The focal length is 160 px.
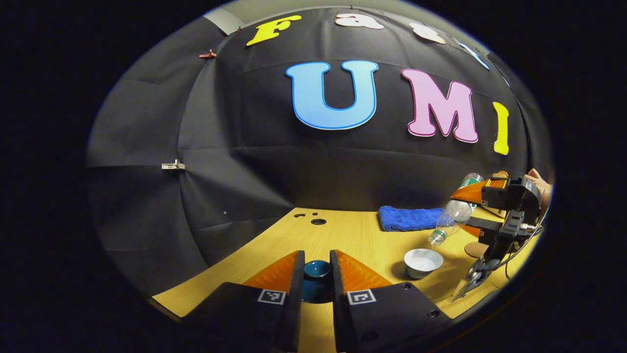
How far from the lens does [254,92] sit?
48.6 centimetres

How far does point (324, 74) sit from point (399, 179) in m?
0.504

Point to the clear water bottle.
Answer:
[451,220]

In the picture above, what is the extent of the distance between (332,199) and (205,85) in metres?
0.803

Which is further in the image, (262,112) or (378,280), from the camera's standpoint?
(262,112)

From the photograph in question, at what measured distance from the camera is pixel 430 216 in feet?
1.387

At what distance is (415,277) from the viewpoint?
17.2cm

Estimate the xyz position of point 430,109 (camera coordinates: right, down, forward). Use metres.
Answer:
(0.409, -0.273, 0.372)

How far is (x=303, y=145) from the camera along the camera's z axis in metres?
0.535

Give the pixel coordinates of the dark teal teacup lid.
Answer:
(317, 270)

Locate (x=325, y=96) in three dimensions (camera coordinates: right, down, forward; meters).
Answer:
(0.042, -0.311, 0.453)

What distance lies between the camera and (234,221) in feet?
1.962

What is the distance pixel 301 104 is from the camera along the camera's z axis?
47.1 centimetres

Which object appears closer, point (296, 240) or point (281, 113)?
point (296, 240)

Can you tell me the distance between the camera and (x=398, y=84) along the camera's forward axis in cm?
38.3

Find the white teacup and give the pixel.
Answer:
[423, 262]

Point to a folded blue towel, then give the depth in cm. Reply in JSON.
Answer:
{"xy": [409, 217], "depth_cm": 46.6}

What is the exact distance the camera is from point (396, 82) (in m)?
0.384

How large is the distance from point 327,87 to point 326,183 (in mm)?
400

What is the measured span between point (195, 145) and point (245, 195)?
0.329 meters

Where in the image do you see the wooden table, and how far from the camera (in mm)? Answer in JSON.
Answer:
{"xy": [353, 235], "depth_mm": 428}

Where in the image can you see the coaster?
[473,249]

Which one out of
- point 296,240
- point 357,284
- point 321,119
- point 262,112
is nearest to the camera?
point 357,284
